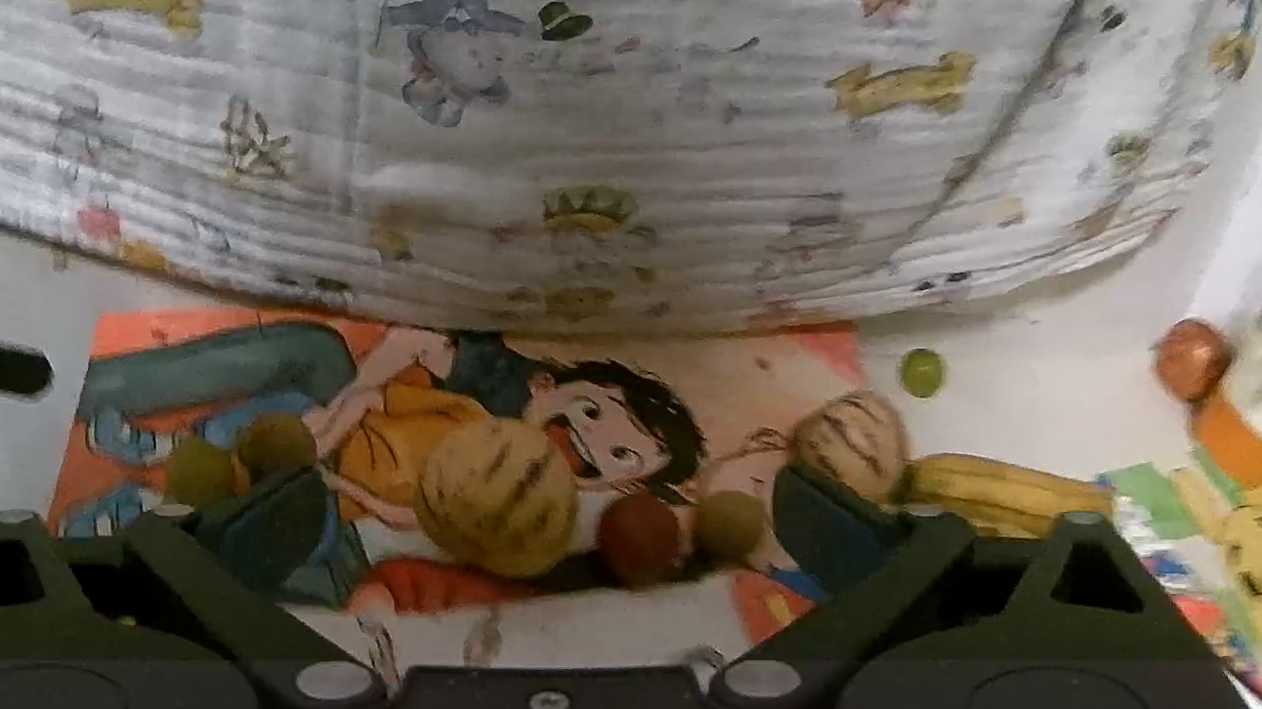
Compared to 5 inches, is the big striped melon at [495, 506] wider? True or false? False.
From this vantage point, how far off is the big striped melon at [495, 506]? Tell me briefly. I'd estimate 8.4 inches.
